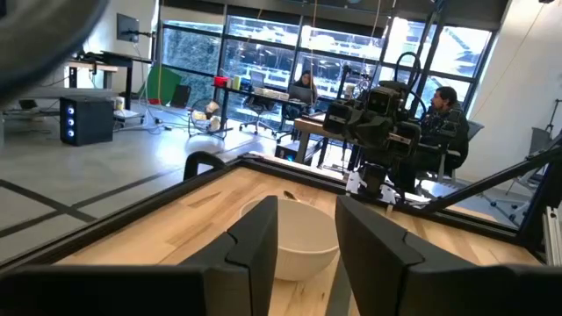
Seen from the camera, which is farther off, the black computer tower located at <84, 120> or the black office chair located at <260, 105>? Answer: The black office chair.
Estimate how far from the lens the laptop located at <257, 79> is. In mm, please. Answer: 4711 millimeters.
